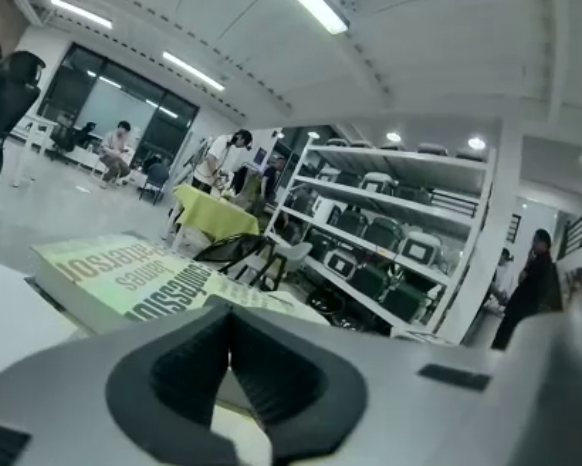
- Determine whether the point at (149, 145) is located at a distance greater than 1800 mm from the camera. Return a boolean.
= True
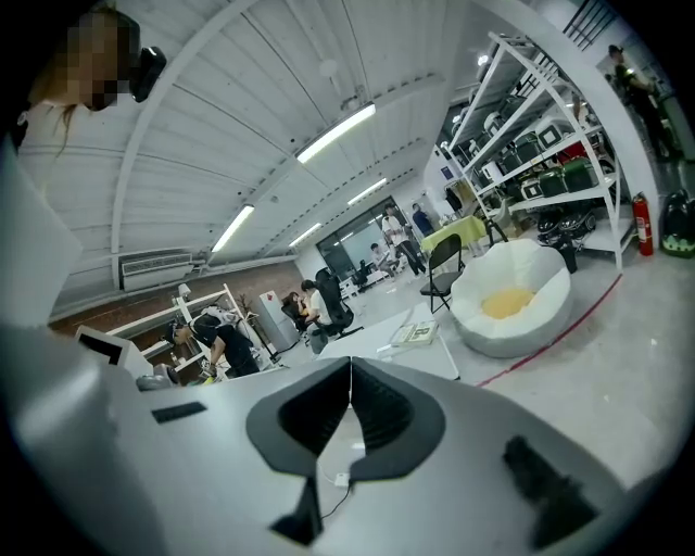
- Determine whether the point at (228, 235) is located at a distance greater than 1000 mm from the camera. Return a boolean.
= True
